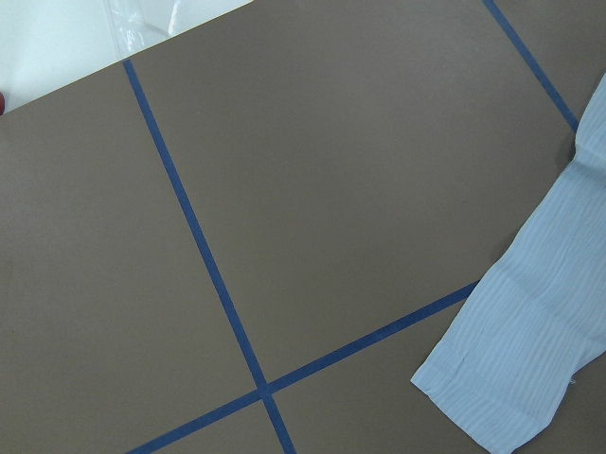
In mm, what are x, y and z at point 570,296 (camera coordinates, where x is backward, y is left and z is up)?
(-415, -252, -63)

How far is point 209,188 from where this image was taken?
46.6 cm

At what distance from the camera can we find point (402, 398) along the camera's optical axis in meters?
0.41

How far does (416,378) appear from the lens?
408 millimetres

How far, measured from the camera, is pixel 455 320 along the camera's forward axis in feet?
1.37

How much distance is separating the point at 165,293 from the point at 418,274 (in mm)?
252

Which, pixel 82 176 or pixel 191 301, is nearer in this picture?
pixel 191 301

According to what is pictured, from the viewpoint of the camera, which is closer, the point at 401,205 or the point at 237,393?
the point at 237,393

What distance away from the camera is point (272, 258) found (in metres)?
0.44

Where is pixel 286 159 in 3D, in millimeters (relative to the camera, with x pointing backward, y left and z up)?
(-468, 18, 75)

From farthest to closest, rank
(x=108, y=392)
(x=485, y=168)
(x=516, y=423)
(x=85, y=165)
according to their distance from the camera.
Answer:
(x=85, y=165)
(x=485, y=168)
(x=108, y=392)
(x=516, y=423)

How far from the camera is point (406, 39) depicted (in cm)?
49.2

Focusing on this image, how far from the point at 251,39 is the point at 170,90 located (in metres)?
0.11

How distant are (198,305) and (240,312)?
1.72 inches

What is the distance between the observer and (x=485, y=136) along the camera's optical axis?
459 millimetres

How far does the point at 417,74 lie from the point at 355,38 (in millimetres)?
81

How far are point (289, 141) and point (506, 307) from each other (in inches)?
10.75

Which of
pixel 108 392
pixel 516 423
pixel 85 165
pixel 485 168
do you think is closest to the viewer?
pixel 516 423

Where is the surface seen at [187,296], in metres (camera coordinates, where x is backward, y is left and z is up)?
(-0.441, 0.115, -0.067)

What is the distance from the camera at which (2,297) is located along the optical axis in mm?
453

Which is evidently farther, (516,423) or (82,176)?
(82,176)

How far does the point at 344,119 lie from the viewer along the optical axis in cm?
47.5

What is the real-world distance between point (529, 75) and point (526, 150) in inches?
3.47
